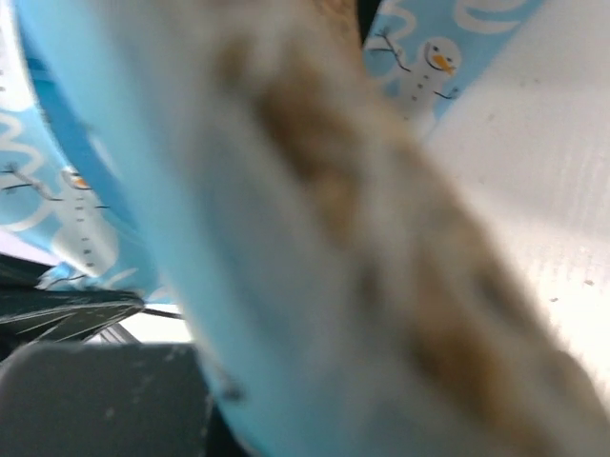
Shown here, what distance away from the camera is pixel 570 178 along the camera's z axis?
16.6 centimetres

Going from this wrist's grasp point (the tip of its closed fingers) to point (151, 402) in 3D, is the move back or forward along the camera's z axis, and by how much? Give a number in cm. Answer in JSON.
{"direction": "back", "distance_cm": 11.9}

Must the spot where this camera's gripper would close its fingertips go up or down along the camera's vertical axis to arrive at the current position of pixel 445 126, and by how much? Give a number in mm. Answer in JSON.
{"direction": "up", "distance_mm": 74}

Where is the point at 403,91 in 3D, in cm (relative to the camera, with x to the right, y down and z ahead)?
(5.3, -7.8, 20.7)

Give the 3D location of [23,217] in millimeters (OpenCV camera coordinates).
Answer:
(-117, -6, 151)

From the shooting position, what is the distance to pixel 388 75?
20.9cm

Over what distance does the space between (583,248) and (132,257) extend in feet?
0.747

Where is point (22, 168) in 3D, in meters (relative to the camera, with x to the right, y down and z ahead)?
(-0.112, -0.024, 0.144)

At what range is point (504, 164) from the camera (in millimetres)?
182

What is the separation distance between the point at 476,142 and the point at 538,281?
3.01 inches

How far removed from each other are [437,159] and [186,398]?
0.639 ft

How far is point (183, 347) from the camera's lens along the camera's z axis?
0.035 m

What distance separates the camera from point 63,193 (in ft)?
0.517

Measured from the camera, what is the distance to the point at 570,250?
0.172 m

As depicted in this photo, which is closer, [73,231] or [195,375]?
[195,375]

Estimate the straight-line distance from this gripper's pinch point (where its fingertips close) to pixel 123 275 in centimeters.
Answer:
12.1

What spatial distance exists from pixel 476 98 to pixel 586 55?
0.045 meters

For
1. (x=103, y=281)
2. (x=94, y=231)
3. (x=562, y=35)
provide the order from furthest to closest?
1. (x=103, y=281)
2. (x=94, y=231)
3. (x=562, y=35)

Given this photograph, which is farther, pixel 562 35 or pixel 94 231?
pixel 94 231

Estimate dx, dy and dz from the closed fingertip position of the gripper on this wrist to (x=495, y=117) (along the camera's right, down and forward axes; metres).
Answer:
(0.093, -0.073, 0.032)

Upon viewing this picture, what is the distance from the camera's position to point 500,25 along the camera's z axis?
17.2 cm

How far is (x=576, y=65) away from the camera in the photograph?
15.6cm

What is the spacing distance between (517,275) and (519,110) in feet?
0.267

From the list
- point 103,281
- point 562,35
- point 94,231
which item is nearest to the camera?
point 562,35

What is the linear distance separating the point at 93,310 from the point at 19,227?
0.076 m

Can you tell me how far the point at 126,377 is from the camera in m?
0.032

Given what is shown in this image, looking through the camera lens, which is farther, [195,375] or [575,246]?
[575,246]
